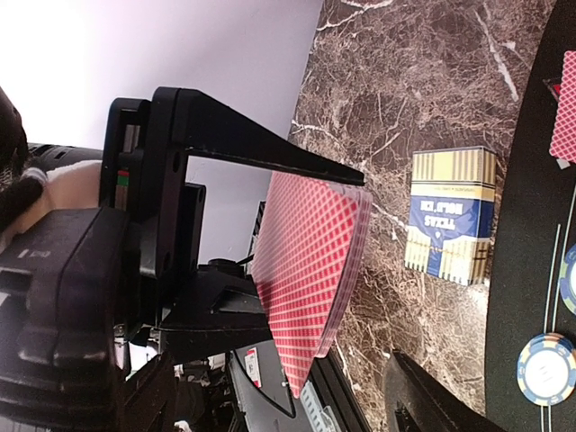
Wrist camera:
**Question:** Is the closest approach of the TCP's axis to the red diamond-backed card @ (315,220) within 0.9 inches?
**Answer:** No

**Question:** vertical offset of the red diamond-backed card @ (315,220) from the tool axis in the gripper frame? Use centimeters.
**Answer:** Up 4.5 centimeters

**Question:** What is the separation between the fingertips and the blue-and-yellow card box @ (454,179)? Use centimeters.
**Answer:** 16.7 centimeters

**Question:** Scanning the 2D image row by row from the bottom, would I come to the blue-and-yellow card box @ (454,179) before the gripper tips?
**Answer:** No

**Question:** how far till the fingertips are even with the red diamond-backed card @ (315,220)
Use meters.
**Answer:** 0.024 meters

